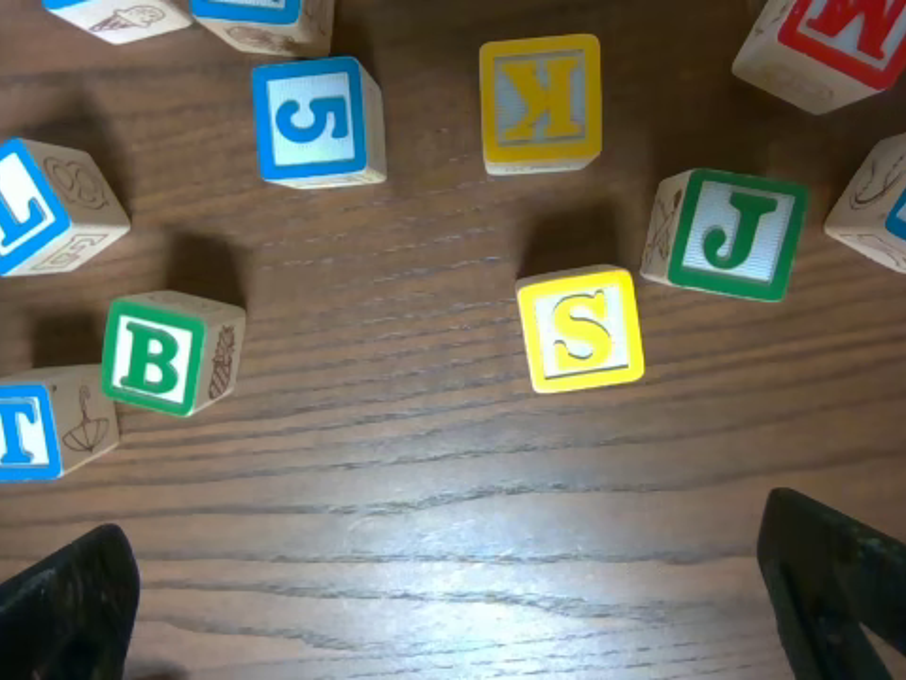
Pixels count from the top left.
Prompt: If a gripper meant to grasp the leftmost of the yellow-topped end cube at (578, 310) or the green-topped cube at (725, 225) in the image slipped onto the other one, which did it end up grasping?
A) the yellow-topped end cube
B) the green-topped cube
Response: B

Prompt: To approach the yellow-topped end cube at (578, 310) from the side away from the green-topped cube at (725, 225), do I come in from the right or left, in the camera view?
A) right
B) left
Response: B

